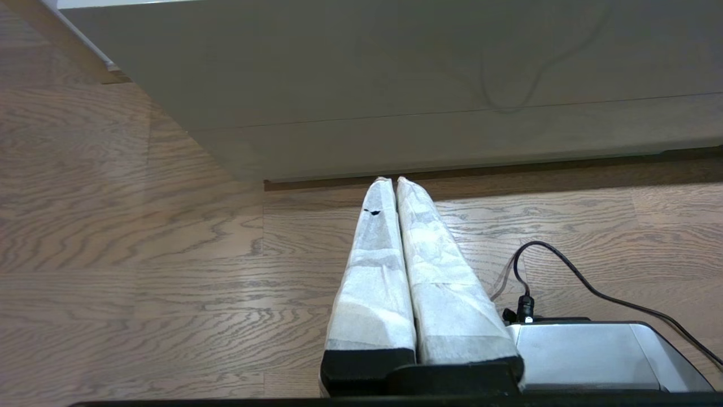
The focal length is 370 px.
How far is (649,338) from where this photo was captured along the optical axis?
0.589 m

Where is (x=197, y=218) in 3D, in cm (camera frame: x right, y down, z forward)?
(-40.3, 2.8, 89.6)

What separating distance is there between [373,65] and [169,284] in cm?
69.5

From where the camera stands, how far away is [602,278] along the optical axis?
0.859 metres

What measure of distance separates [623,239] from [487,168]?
1.185 feet

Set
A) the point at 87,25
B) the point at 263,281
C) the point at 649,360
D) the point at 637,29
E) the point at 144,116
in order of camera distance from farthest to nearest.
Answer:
the point at 144,116 > the point at 263,281 > the point at 649,360 > the point at 637,29 > the point at 87,25

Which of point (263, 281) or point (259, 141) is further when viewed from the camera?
point (263, 281)

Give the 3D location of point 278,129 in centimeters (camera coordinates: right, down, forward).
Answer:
(-14.0, -12.7, 61.0)

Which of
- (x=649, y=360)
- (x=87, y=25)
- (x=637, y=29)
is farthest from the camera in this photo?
(x=649, y=360)

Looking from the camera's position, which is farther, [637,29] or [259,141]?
[259,141]

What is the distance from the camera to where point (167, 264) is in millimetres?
865

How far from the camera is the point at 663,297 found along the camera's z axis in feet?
2.777

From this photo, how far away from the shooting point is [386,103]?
558 mm

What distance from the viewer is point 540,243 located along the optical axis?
0.883 meters

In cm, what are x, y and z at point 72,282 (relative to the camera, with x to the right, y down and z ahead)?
(-68.4, 17.9, 86.0)

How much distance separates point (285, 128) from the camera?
60.5cm

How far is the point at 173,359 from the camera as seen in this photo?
81.0 centimetres

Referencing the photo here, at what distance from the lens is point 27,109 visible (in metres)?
0.990

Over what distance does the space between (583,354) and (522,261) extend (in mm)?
308

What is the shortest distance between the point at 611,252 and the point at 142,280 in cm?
110.7

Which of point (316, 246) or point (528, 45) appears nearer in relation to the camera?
point (528, 45)

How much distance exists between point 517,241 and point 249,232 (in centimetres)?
64.3

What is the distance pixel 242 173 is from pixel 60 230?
50.7 centimetres
